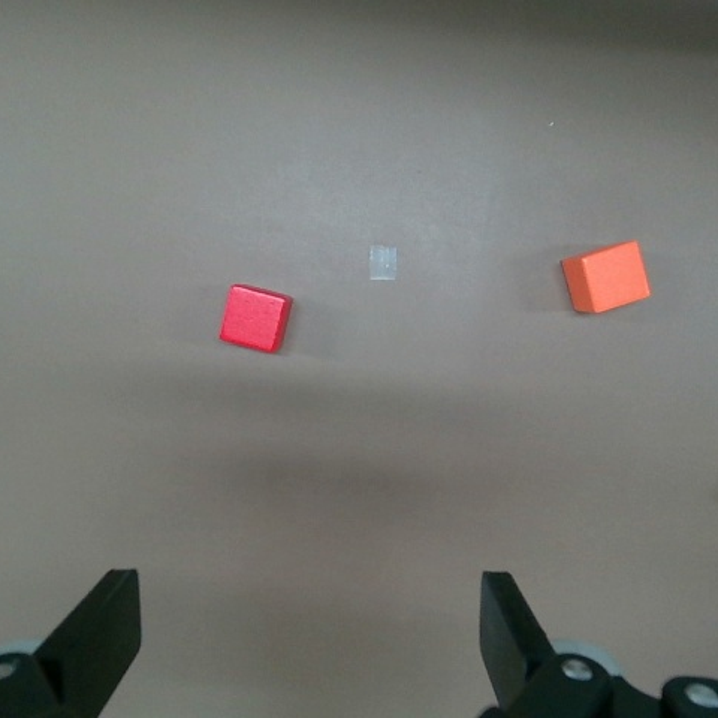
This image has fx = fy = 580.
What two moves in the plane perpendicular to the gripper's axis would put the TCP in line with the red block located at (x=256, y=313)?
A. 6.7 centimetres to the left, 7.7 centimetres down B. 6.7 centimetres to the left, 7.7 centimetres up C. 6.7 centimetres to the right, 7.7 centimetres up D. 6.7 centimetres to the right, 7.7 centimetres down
B. 6.7 centimetres to the left, 7.7 centimetres up
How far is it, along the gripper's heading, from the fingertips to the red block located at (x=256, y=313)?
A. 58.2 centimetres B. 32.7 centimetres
B. 32.7 centimetres
